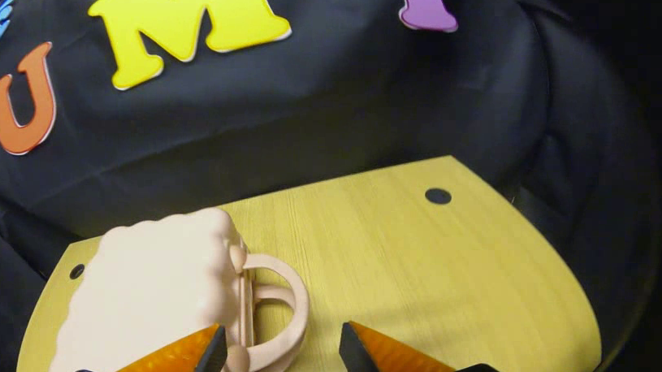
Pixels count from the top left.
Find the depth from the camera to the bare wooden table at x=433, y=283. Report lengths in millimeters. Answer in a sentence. The distance between the lens and the bare wooden table at x=433, y=283 is 318 mm.
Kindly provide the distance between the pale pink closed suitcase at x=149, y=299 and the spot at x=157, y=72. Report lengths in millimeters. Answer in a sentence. The 3D distance between the pale pink closed suitcase at x=149, y=299 and the spot at x=157, y=72 comes to 397 mm.
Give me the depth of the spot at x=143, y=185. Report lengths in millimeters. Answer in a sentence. In this image, the depth of the spot at x=143, y=185 is roughly 420 mm.
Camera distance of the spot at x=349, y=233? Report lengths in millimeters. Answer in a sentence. The distance from the camera to the spot at x=349, y=233 is 417 mm.
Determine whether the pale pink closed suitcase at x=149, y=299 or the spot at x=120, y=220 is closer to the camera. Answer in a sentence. In the comparison between the pale pink closed suitcase at x=149, y=299 and the spot at x=120, y=220, the closer to the camera is the pale pink closed suitcase at x=149, y=299.
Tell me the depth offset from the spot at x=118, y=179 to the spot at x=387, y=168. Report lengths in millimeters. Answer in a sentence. The spot at x=387, y=168 sits deeper in the scene than the spot at x=118, y=179, by 177 mm.
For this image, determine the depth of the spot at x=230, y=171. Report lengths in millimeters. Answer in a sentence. The estimated depth of the spot at x=230, y=171 from the camera is 465 mm.
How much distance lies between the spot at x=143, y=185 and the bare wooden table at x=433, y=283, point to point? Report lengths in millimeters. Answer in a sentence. The vector from the spot at x=143, y=185 to the bare wooden table at x=433, y=283 has a length of 557 mm.
